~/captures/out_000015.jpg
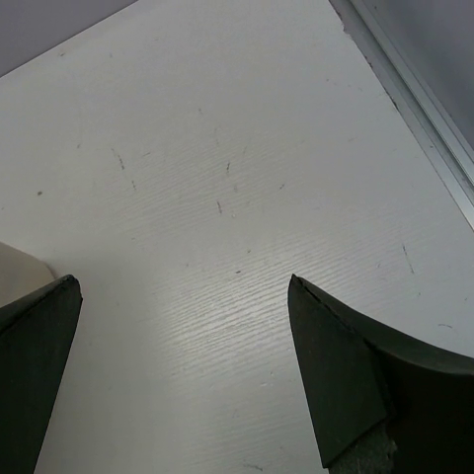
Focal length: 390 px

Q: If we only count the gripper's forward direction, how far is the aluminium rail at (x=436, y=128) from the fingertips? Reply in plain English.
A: 22.1cm from the fingertips.
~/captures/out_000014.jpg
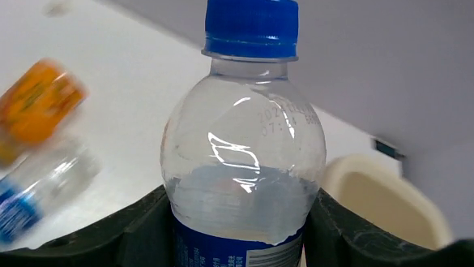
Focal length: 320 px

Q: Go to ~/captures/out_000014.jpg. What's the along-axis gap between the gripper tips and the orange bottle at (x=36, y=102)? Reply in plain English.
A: About 16.9cm.
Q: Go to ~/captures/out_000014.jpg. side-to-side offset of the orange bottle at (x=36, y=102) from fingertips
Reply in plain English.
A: Maybe 22.7cm to the left.
